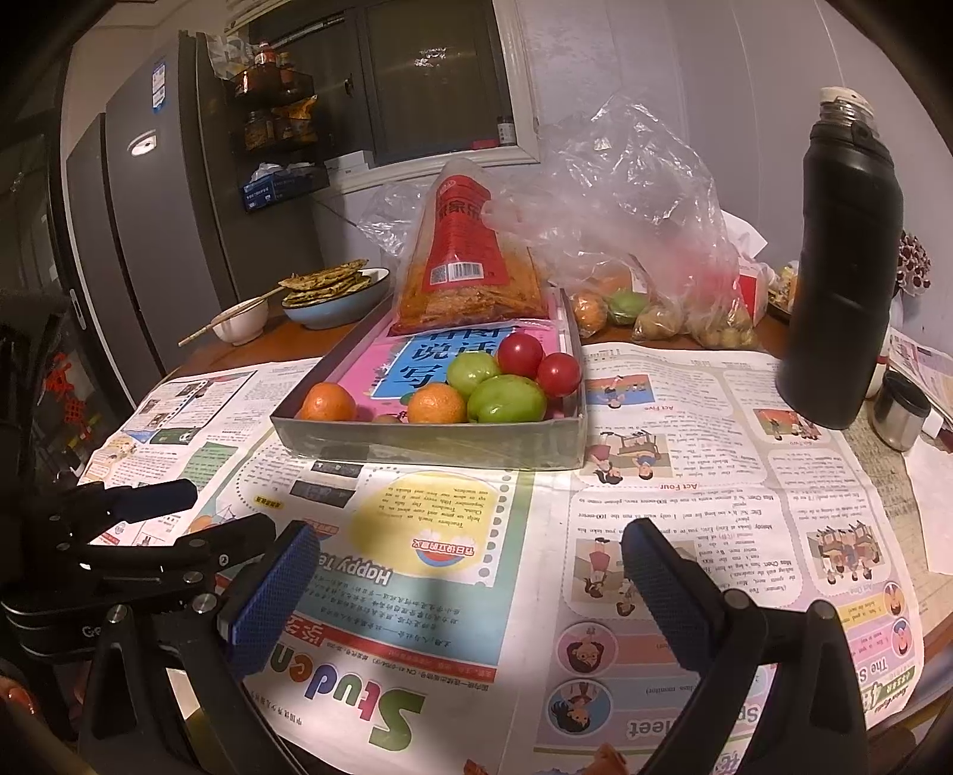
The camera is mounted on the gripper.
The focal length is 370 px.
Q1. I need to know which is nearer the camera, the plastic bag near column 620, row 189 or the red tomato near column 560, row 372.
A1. the red tomato

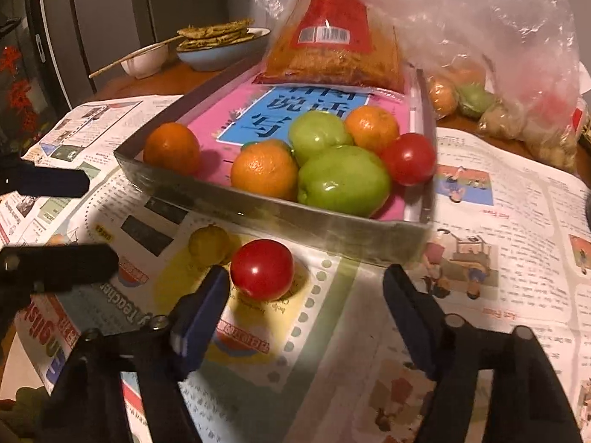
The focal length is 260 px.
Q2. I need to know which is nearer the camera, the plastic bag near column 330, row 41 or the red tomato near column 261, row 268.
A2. the red tomato

